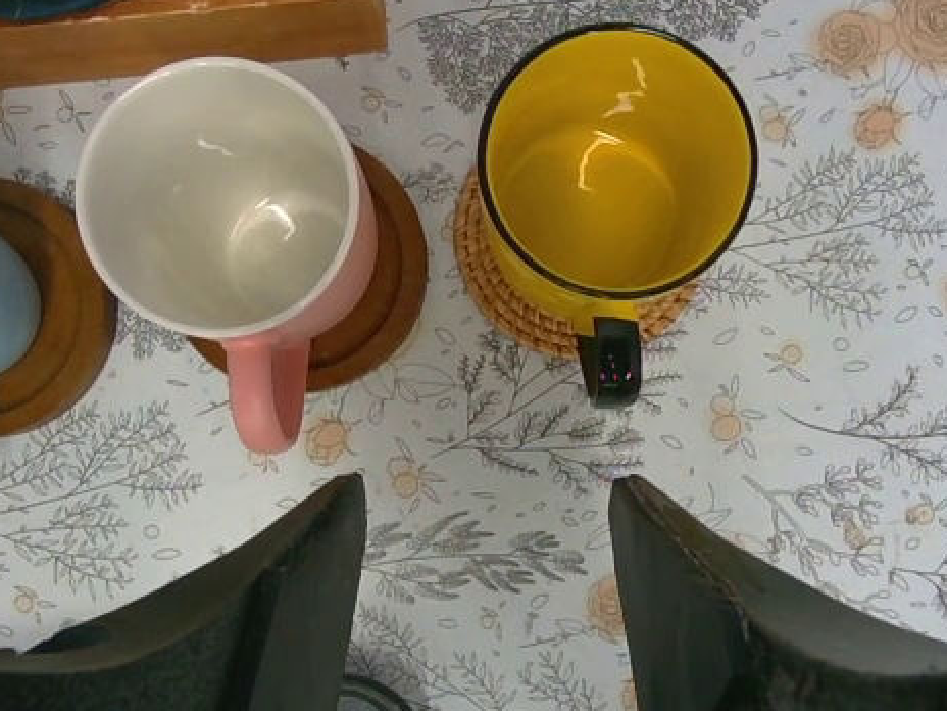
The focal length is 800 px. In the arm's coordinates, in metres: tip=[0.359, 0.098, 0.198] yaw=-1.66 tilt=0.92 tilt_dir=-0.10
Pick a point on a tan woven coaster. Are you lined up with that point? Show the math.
Tan woven coaster: pixel (550, 334)
Going straight down, the gripper lands at: (489, 456)
Error right in the picture ≈ 0.026 m
Error up in the picture ≈ 0.051 m
Picture right, in the arm's axes = (cos(yaw), sin(yaw)) = (cos(-1.66), sin(-1.66)) = (-0.089, -0.996)
Picture up, in the arm's axes = (-sin(yaw), cos(yaw)) = (0.996, -0.089)
Move = error right × picture right + error up × picture up = 0.026 × (-0.089, -0.996) + 0.051 × (0.996, -0.089) = (0.048, -0.030) m
Goal = tip + move = (0.359, 0.098) + (0.048, -0.030) = (0.407, 0.068) m
Distance to move = √(0.048² + (-0.030)²) = 0.057 m
Lined up (within 0.02 m)? 0.057 ≥ 0.02, so no
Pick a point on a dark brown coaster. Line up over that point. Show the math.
Dark brown coaster: pixel (368, 338)
Going straight down, the gripper lands at: (489, 456)
Error right in the picture ≈ -0.050 m
Error up in the picture ≈ 0.049 m
Picture right, in the arm's axes = (cos(yaw), sin(yaw)) = (cos(-1.66), sin(-1.66)) = (-0.089, -0.996)
Picture up, in the arm's axes = (-sin(yaw), cos(yaw)) = (0.996, -0.089)
Move = error right × picture right + error up × picture up = -0.050 × (-0.089, -0.996) + 0.049 × (0.996, -0.089) = (0.053, 0.045) m
Goal = tip + move = (0.359, 0.098) + (0.053, 0.045) = (0.412, 0.143) m
Distance to move = √(0.053² + 0.045²) = 0.070 m
Already lined up (within 0.02 m)? 0.070 ≥ 0.02, so no
